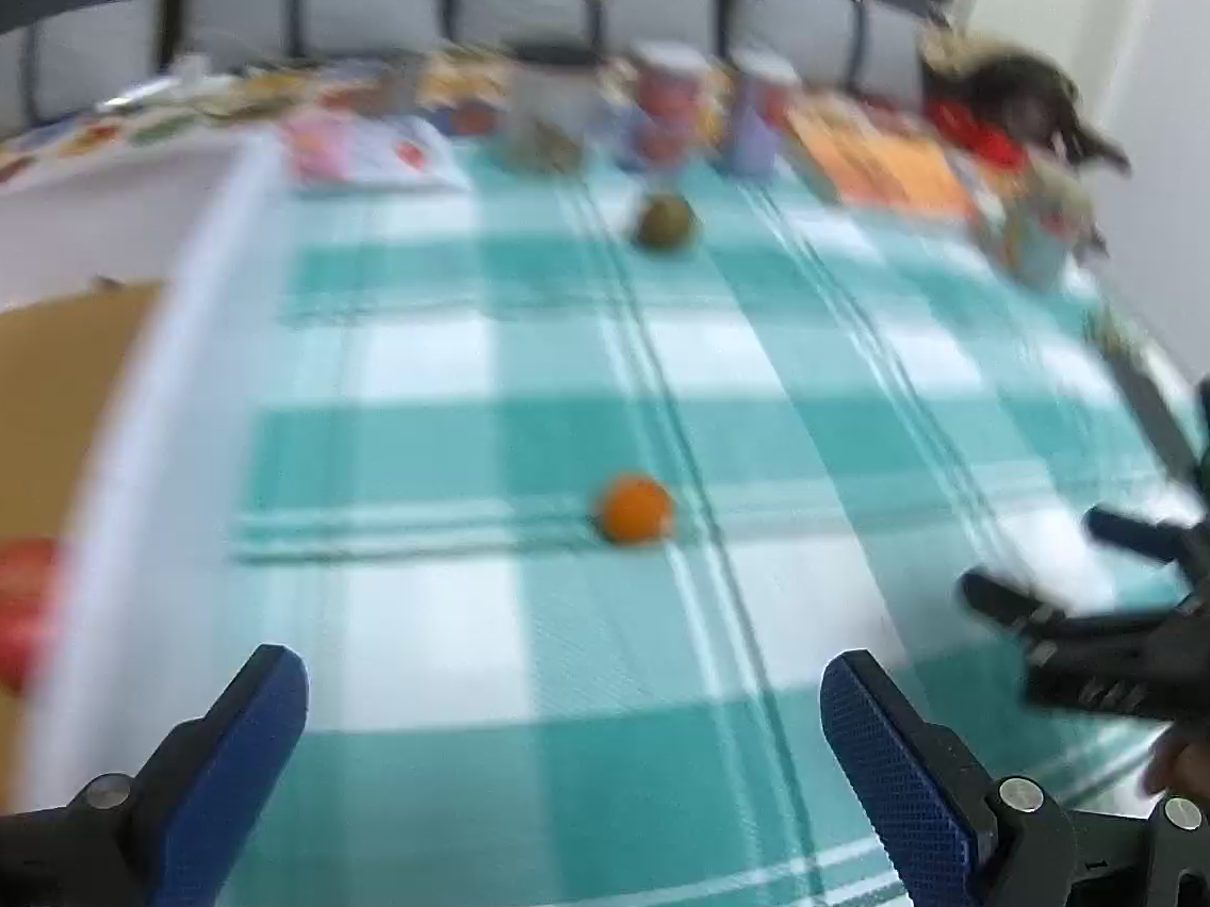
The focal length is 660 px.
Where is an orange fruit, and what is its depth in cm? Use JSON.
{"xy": [636, 511], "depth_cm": 27.8}
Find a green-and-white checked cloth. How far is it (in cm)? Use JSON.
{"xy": [566, 876], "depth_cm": 19.1}
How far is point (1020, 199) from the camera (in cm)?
49.1
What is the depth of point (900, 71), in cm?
117.3
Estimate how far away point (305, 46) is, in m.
1.014
